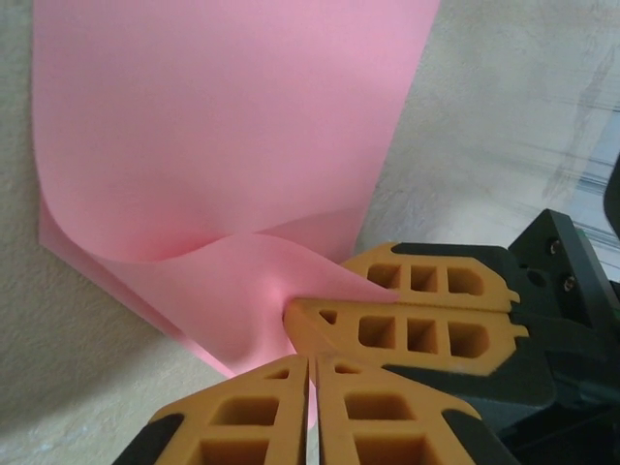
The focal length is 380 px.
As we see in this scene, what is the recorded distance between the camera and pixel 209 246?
3.56 inches

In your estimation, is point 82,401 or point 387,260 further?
point 387,260

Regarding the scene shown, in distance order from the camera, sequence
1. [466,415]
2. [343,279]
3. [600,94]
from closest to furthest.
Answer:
[466,415] → [343,279] → [600,94]

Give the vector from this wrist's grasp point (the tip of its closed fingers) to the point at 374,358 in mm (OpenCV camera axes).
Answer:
(17, -1, 4)

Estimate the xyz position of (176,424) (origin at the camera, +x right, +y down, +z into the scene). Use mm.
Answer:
(-21, 32, 61)

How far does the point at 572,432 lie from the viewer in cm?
9.7

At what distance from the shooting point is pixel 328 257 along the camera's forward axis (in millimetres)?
131

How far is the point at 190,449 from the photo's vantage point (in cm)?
5.5

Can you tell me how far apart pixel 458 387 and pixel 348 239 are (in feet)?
0.20

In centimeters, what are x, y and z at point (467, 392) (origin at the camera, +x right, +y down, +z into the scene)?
(3.8, 3.8, 8.8)

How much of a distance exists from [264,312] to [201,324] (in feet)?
0.07

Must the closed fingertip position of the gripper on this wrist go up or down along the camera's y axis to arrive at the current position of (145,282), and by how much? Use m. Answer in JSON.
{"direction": "up", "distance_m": 0.023}

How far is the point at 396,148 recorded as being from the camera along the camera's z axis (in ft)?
0.45

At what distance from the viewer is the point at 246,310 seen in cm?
10.7

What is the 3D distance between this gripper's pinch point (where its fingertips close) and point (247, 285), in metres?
0.03

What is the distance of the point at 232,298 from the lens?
102mm

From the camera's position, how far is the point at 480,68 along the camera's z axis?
0.523 ft

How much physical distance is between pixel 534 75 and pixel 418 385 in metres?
0.21

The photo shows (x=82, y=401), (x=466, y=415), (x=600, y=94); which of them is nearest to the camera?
(x=466, y=415)

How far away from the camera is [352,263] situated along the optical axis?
4.90 inches

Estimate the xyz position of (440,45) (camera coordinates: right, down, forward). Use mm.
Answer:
(46, -64, 130)

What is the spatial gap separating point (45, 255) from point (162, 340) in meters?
0.04

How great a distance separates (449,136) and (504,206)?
14.8 cm

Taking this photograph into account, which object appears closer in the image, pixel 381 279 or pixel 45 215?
pixel 45 215

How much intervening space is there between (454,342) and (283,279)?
5.2cm

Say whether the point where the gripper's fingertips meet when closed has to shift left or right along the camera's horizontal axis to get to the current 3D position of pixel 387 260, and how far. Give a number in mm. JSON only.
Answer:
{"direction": "right", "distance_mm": 25}

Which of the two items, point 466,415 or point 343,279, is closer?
point 466,415
